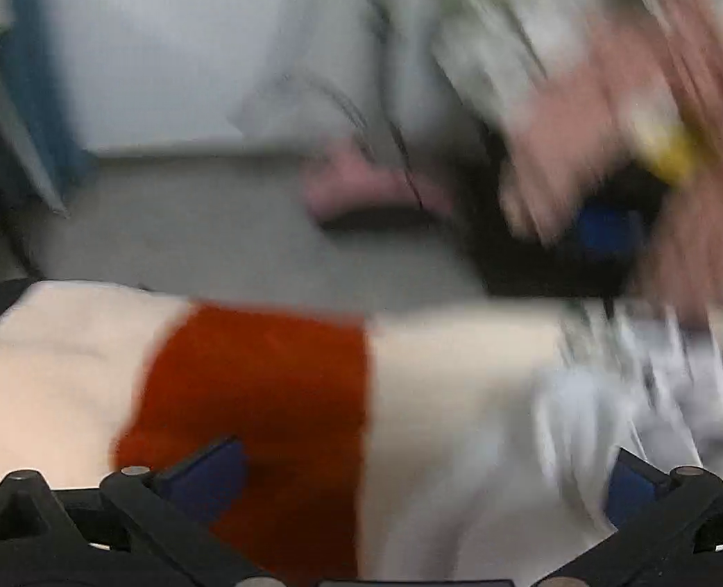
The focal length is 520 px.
<question>How much is the distance from the surface at x=264, y=255 to the surface at x=53, y=565? Use a full sentence.</question>
<answer>A straight line from the surface at x=264, y=255 to the surface at x=53, y=565 would be 1.073 m long.</answer>
<question>Please report the distance between the lens and the surface at x=702, y=256. Use a full sentence.</question>
<answer>The estimated depth of the surface at x=702, y=256 from the camera is 0.641 m.</answer>
<question>What's the length of the vector from the surface at x=184, y=254 to the surface at x=492, y=11? Use a full sentence.</question>
<answer>The actual distance between the surface at x=184, y=254 and the surface at x=492, y=11 is close to 0.815 m.</answer>
<question>What distance is the surface at x=677, y=50 from the camera at? Use a full sentence.</question>
<answer>The distance from the camera to the surface at x=677, y=50 is 0.532 m.</answer>
<question>So how far is the surface at x=651, y=264 from the surface at x=677, y=50? Use a full sentence.</question>
<answer>The straight-line distance between the surface at x=651, y=264 and the surface at x=677, y=50 is 0.332 m.</answer>
<question>In this picture, how far from the camera is the surface at x=492, y=11? Use a full sentence.</question>
<answer>The surface at x=492, y=11 lies at roughly 0.628 m from the camera.</answer>
<question>I want to know how far the surface at x=264, y=255 is from the camera. Use a full sentence.</question>
<answer>From where the picture was taken, the surface at x=264, y=255 is about 1.111 m away.</answer>
